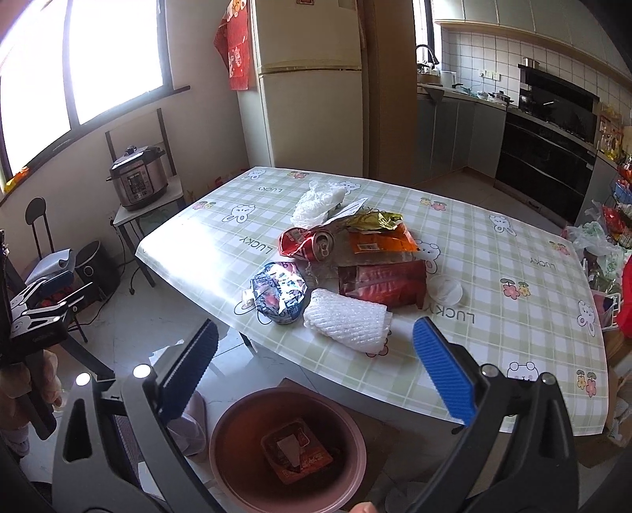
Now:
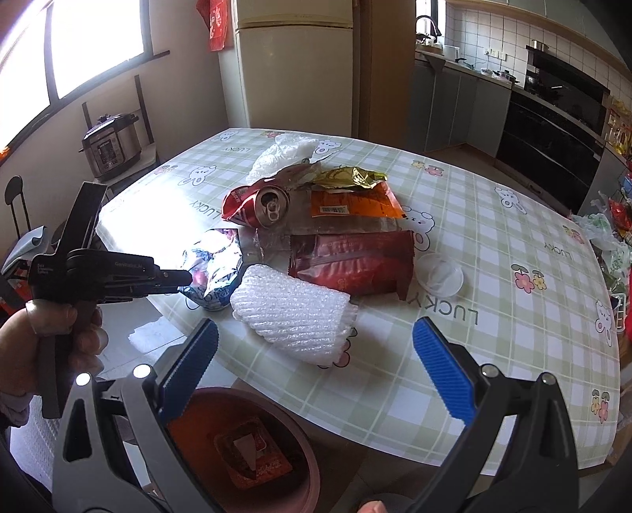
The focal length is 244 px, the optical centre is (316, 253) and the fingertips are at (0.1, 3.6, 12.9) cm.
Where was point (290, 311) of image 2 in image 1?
[351, 317]
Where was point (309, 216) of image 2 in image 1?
[350, 252]
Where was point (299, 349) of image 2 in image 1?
[359, 341]
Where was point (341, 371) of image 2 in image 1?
[384, 357]
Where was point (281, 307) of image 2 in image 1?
[345, 315]
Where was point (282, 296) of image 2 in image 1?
[343, 309]
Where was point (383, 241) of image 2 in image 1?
[406, 268]
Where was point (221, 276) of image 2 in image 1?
[289, 297]
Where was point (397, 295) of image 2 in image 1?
[416, 305]
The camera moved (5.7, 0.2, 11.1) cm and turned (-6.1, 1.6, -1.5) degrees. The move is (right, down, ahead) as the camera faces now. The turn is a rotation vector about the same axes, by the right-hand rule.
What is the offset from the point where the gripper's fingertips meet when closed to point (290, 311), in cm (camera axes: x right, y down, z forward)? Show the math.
Same point in image 1: (351, 317)
Lens distortion: small
Without the rotation = (351, 317) rotated by (6.1, -1.6, 1.5) degrees = (342, 290)
Disparity in x = 342 - 290 = 52 px
Pixels from centre = 342 - 316 = 26 px
Depth = (focal length * move right - pixels from centre * move ahead) / disparity = (244 * 5.7 - 26 * 11.1) / 52 = (1390.8 - 288.6) / 52 = 1102.2 / 52 = 21.2 cm
Right of the camera ≈ -2.3 cm
Down from the camera ≈ 5.2 cm
From the fingertips = (right, down, depth) - fingertips = (-2.3, 5.2, 21.2) - (0.1, 3.6, 12.9) = (-2.4, 1.6, 8.3) cm
Between the fingers? no
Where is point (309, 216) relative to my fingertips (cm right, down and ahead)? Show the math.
Same point in image 1: (350, 252)
Lens distortion: small
Without the rotation = (350, 252) rotated by (6.1, -1.6, 1.5) degrees = (344, 227)
Disparity in x = 344 - 309 = 35 px
Pixels from centre = 344 - 316 = 28 px
Depth = (focal length * move right - pixels from centre * move ahead) / disparity = (244 * 5.7 - 28 * 11.1) / 35 = (1390.8 - 310.8) / 35 = 1080 / 35 = 30.9 cm
Right of the camera = (x - centre x) * depth / focal length = (309 - 316) * 30.9 / 244 = -0.9 cm
Down from the camera = (y - centre y) * depth / focal length = (216 - 253) * 30.9 / 244 = -4.7 cm
From the fingertips = (right, down, depth) - fingertips = (-0.9, -4.7, 30.9) - (0.1, 3.6, 12.9) = (-1.0, -8.3, 18.0) cm
Between the fingers? no
